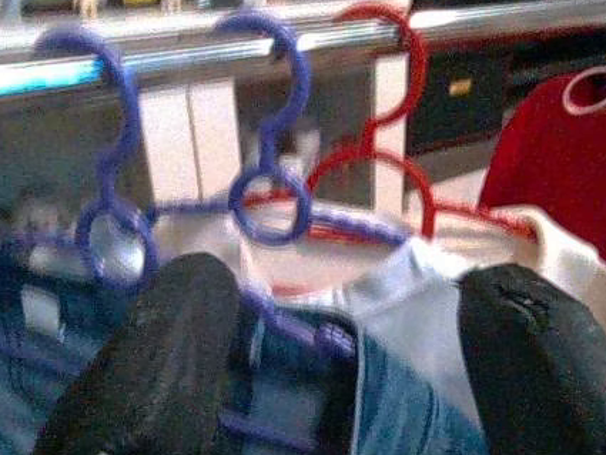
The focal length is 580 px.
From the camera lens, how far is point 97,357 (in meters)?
0.070

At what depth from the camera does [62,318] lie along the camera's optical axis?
10.11 inches

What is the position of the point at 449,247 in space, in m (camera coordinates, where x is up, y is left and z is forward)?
(-0.011, -0.079, 0.315)

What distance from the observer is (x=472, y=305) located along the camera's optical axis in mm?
91

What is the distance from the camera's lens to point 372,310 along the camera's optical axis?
0.245 meters

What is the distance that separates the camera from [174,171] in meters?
0.822

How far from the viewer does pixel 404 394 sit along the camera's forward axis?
196 mm

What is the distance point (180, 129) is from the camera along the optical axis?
0.800 meters

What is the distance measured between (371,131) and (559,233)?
0.114 metres

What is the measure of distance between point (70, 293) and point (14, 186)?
68.6cm

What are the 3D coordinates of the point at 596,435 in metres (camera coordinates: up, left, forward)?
(-0.022, -0.031, 0.060)

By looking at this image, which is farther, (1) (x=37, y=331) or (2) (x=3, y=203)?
(2) (x=3, y=203)

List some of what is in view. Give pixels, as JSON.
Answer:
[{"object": "red hanger", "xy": [389, 159]}]

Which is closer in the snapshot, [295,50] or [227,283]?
[227,283]

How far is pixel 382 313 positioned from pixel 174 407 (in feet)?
0.609

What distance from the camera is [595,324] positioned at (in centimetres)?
7.3

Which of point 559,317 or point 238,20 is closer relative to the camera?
point 559,317

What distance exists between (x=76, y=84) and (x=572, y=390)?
16.8 centimetres
